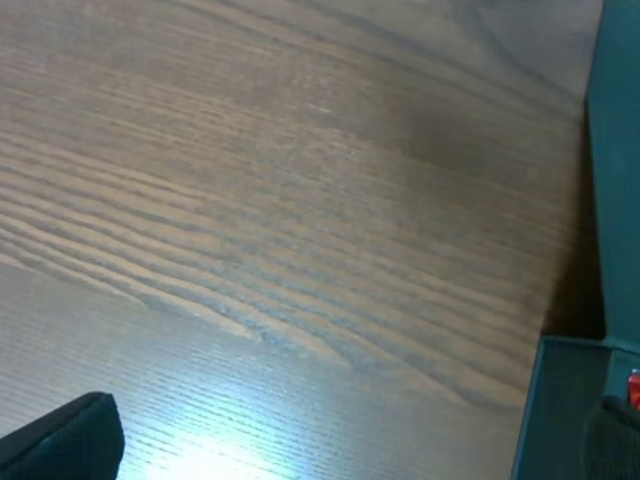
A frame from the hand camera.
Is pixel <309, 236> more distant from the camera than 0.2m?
yes
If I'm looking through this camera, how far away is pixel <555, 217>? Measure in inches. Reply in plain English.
Pixel <555, 217> lies at roughly 12.6in from the camera.
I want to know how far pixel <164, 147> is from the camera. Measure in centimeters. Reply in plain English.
The distance from the camera to pixel <164, 147> is 33.8cm.
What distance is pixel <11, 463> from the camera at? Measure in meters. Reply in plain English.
Pixel <11, 463> sits 0.069m from the camera.
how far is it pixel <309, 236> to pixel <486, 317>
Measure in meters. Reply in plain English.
The actual distance between pixel <309, 236> and pixel <486, 317> is close to 0.124m.
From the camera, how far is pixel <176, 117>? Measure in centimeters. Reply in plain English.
Pixel <176, 117> is at a depth of 34.1cm.
